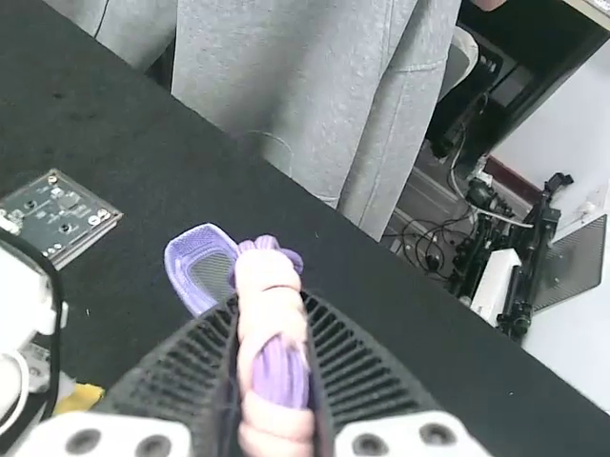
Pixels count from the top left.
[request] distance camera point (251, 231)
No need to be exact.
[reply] 41 cm
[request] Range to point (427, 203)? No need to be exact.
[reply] 146 cm
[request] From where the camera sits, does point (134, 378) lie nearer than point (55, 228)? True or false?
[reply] true
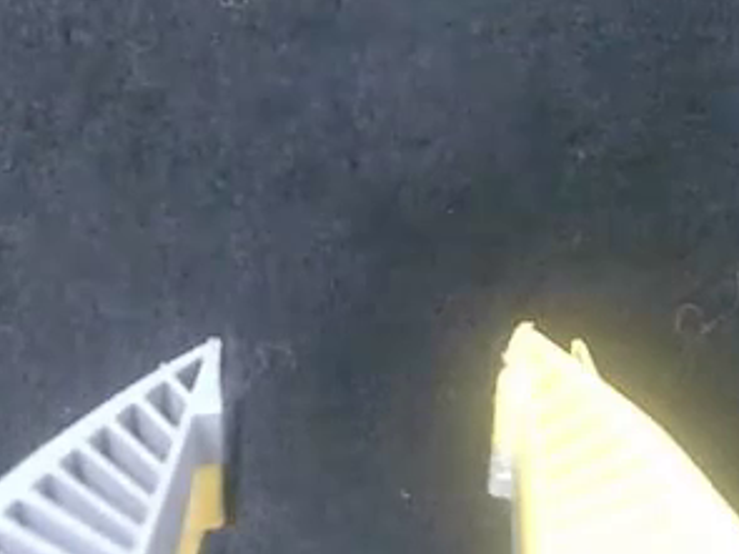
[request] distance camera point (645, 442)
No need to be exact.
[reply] 11 cm
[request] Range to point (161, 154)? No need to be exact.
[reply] 19 cm
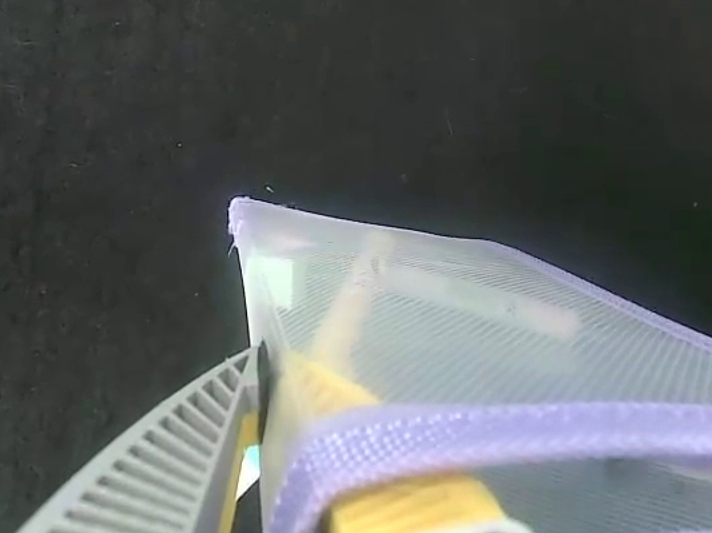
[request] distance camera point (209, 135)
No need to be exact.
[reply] 28 cm
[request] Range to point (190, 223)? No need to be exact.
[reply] 28 cm
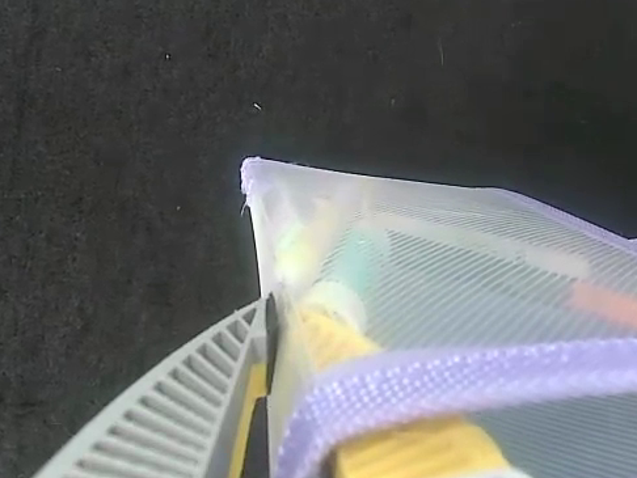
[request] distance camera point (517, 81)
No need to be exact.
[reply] 29 cm
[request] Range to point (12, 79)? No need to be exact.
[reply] 27 cm
